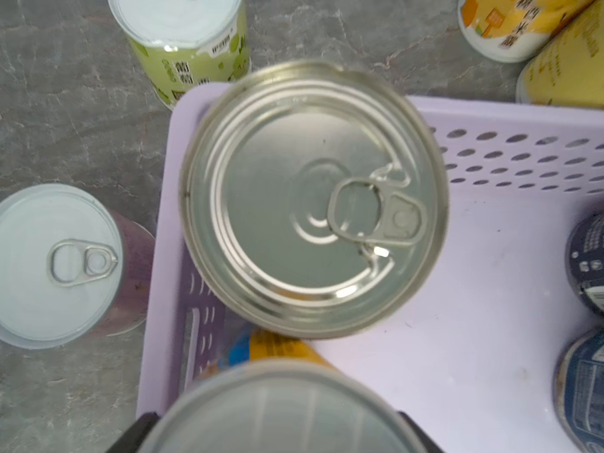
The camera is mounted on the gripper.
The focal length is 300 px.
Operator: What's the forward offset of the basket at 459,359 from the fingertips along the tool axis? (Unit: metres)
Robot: 0.085 meters
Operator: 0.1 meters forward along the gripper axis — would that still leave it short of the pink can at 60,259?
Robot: No
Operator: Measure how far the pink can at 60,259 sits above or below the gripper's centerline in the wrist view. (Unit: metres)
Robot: 0.022 meters up
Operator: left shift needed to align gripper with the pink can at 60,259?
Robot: Yes
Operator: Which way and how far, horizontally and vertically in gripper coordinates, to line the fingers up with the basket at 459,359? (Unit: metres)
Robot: 0.127 meters right, 0.056 meters down
